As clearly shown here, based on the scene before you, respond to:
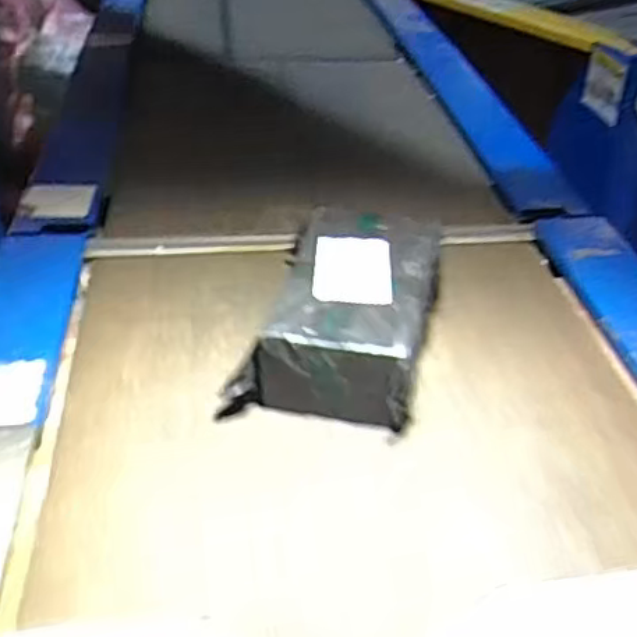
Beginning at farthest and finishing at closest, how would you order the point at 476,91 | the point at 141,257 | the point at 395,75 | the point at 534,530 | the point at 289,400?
the point at 395,75 → the point at 476,91 → the point at 141,257 → the point at 289,400 → the point at 534,530

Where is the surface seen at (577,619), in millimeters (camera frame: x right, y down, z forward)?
(224, 260, 696)

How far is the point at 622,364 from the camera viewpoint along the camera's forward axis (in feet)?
3.059

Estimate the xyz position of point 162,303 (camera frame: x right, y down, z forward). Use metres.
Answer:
(-0.195, -0.019, 1.026)

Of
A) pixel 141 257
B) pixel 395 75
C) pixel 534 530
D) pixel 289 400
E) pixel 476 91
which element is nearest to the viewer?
pixel 534 530

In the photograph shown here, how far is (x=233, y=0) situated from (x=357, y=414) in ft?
5.680

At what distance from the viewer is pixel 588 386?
90.0 centimetres

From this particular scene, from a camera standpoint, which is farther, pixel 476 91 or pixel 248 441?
pixel 476 91

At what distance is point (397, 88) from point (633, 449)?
45.45 inches

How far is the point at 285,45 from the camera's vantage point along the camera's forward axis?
1.993 meters

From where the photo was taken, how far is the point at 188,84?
5.750 feet

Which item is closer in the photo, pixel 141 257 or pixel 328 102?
pixel 141 257

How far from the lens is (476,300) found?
1.059 m

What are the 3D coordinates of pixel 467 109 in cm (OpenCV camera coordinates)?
(29.2, -40.9, 159.5)

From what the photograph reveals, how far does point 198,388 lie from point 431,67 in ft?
3.910

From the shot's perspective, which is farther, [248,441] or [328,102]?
[328,102]

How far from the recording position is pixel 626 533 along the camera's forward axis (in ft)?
2.395

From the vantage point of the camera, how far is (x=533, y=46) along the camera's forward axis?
248.0cm

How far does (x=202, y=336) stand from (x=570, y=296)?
1.596 ft

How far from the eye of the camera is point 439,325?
1.012 meters

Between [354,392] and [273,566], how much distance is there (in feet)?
0.599

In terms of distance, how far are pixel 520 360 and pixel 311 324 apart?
0.277 metres

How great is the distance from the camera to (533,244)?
3.954 feet
